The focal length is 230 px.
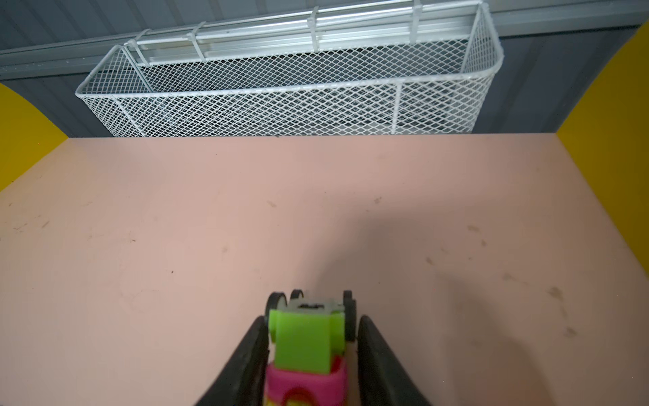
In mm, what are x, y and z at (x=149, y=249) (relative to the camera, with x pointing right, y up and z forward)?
(-111, -33, 155)

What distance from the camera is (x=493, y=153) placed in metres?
0.154

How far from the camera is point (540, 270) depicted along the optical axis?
0.108m

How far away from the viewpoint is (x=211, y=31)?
0.846 ft

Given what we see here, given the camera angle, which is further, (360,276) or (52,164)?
(52,164)

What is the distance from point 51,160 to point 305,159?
298mm

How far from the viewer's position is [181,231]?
16.0 centimetres

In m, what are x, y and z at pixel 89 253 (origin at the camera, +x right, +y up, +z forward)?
(-0.159, -0.037, 0.162)

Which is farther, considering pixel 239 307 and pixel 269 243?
pixel 269 243

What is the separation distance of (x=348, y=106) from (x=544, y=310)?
0.155 metres

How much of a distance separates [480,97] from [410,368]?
0.167 meters

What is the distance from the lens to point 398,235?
13.1 cm

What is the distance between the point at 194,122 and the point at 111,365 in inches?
7.22

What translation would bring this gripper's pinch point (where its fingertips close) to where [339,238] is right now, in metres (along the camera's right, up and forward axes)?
(0.017, 0.027, 0.042)

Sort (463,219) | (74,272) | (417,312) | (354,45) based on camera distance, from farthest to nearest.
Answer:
1. (354,45)
2. (74,272)
3. (463,219)
4. (417,312)

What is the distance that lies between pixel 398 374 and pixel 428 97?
0.158m

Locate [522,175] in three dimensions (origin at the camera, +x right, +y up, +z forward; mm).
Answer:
(130, 13, 141)

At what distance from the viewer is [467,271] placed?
0.113 m

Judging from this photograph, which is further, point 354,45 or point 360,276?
point 354,45

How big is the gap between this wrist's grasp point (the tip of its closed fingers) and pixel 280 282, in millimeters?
37

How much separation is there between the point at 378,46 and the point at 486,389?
257 millimetres

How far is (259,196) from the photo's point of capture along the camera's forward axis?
0.168 m

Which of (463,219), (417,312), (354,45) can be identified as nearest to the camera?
(417,312)

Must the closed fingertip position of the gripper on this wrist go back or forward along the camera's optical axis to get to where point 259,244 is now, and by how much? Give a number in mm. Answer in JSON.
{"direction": "forward", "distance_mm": 48}

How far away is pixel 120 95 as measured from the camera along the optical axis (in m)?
0.217

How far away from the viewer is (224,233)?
0.499ft

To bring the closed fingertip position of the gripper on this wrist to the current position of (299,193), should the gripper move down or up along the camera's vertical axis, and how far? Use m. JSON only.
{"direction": "up", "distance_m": 0.053}
